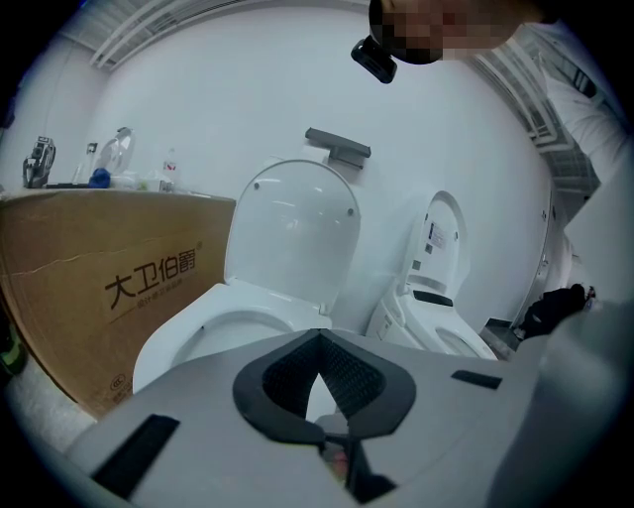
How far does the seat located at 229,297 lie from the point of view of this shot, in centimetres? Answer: about 36.4 centimetres
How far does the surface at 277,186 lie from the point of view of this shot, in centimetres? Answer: about 39.3 centimetres
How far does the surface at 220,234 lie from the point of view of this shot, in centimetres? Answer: about 61.3 centimetres
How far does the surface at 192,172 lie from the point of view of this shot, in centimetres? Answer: about 63.1 centimetres
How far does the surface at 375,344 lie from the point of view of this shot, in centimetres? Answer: about 8.1 centimetres
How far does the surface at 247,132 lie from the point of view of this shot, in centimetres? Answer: about 58.8 centimetres
